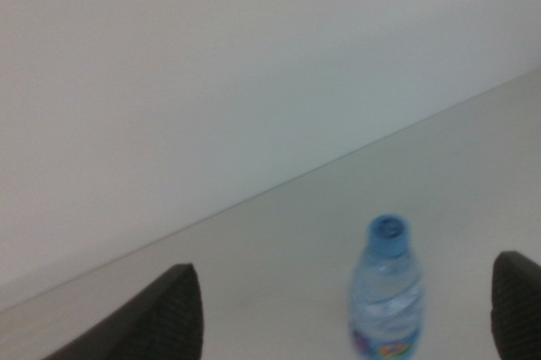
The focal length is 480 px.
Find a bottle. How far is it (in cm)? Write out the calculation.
Position in the image: (386, 287)
Opposite edges: (351, 287), (422, 287)
Span in pixels = 422 - 351 = 71 px
Real span ≈ 5.8 cm
Distance = focal length · real span / span in pixels = 480 · 5.8 / 71 = 39.2 cm
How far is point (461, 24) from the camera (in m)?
0.661
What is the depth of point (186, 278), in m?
0.106
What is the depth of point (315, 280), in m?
0.525
